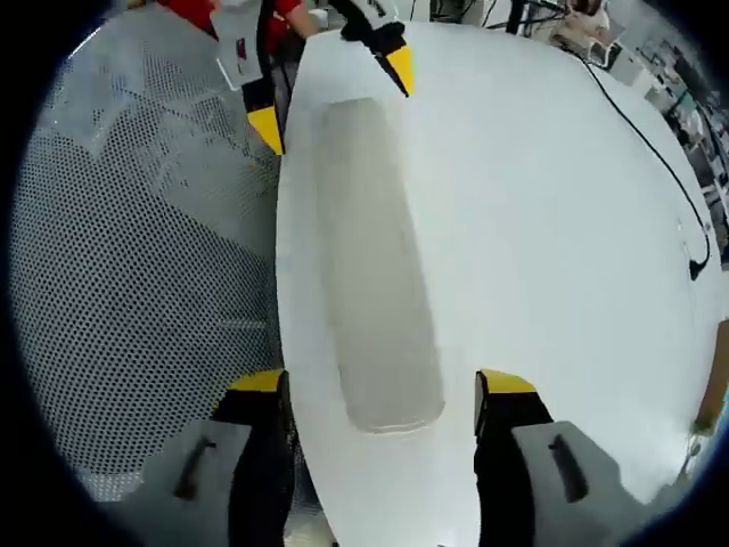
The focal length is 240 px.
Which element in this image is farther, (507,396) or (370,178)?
(370,178)

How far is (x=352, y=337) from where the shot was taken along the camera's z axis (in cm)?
15.6

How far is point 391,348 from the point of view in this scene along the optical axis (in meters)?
0.152

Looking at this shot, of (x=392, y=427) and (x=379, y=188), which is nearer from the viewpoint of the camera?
(x=392, y=427)

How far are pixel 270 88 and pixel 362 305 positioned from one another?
0.164 m

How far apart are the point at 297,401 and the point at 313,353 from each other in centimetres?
4.0

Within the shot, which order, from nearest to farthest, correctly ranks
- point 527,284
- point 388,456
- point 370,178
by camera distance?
point 388,456
point 527,284
point 370,178

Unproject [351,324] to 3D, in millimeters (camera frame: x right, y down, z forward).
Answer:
(-17, 38, 158)

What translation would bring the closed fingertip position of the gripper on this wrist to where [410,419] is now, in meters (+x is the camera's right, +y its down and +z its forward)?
(0.011, 0.047, 0.010)

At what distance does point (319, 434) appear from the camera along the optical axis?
0.140m

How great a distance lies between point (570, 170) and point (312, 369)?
0.977ft

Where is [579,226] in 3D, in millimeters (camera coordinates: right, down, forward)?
(184, -37, 160)

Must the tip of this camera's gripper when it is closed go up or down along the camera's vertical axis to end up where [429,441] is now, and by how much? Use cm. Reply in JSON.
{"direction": "down", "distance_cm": 6.7}

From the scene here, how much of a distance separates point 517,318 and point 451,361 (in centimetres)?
5.7

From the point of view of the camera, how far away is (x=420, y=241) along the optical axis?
0.552ft

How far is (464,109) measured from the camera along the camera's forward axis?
196 mm

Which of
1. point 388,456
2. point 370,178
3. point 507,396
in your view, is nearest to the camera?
point 507,396

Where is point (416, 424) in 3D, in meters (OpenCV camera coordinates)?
(0.027, 0.107, 0.136)

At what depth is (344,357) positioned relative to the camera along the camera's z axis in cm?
15.2

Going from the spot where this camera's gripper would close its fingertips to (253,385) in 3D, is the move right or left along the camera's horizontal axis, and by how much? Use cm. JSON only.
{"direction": "left", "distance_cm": 6.3}

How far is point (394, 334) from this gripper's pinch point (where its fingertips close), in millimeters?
29

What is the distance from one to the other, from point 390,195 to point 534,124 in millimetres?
193

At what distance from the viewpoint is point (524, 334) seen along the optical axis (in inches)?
5.73

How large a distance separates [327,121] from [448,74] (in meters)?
0.163

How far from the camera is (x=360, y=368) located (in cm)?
15.0

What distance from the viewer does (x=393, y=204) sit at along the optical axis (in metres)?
0.176

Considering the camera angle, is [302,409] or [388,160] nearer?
[302,409]
